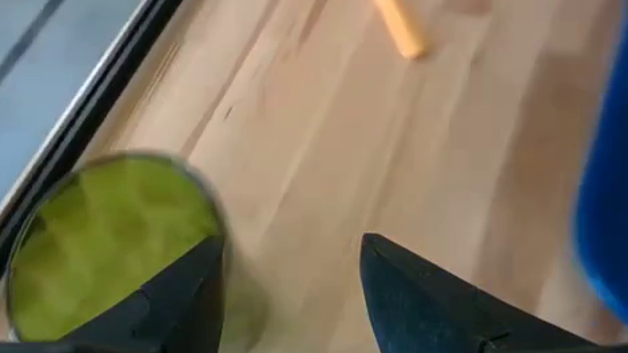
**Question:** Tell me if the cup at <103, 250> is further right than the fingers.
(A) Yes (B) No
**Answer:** B

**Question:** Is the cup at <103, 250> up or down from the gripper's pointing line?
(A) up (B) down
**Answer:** B

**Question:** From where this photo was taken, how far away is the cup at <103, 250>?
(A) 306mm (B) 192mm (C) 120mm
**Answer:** B

